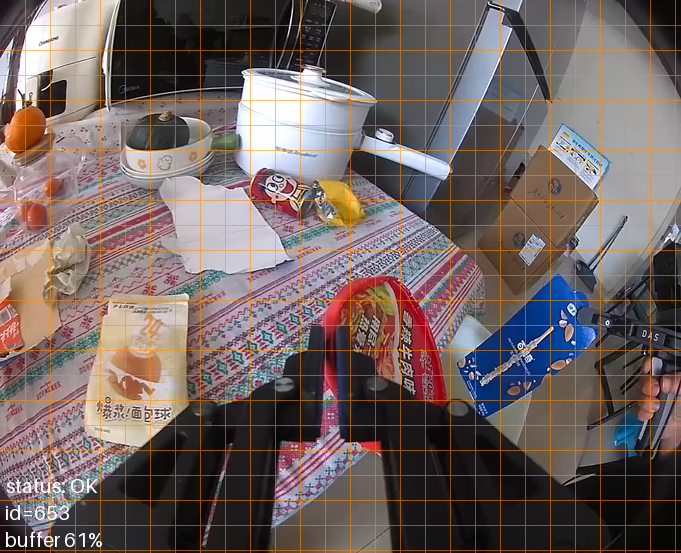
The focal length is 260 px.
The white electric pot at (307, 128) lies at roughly 33.2 centimetres from the camera.
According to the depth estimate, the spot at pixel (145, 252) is 25.7 centimetres from the camera.
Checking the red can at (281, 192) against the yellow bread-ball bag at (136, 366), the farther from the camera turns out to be the red can.
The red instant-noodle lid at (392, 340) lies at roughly 15.4 centimetres from the camera.
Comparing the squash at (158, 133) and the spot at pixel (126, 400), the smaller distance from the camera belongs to the spot at pixel (126, 400).
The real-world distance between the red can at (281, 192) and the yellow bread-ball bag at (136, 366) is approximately 27.4 centimetres.
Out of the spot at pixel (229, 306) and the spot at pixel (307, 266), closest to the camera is the spot at pixel (229, 306).
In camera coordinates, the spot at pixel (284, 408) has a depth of 7.2 centimetres.
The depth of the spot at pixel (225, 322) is 23.6 centimetres.
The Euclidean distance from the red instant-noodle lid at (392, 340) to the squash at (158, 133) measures 38.2 centimetres.
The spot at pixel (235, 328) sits 23.4 centimetres from the camera.
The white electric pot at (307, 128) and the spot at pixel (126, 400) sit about 37.9 centimetres from each other.
